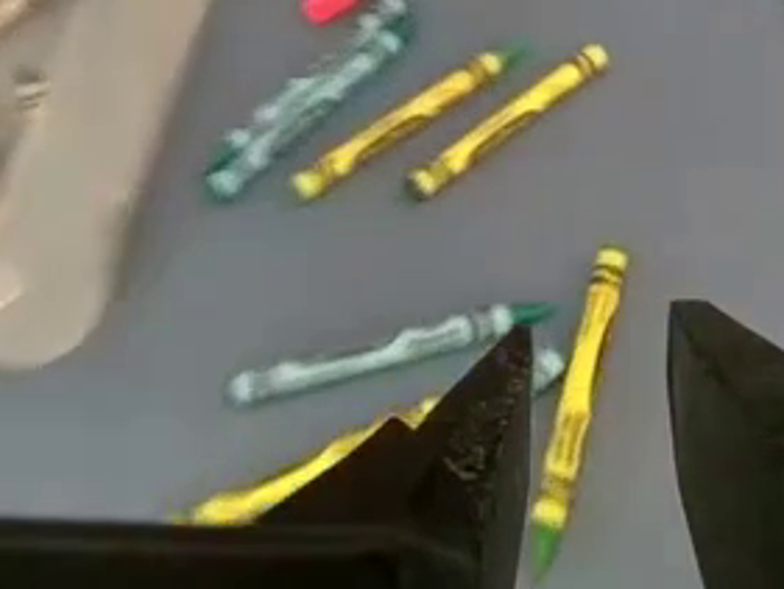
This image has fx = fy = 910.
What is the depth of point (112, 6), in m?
0.25
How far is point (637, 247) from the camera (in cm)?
26.4
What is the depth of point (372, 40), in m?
0.30
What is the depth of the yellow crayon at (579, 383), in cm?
24.0
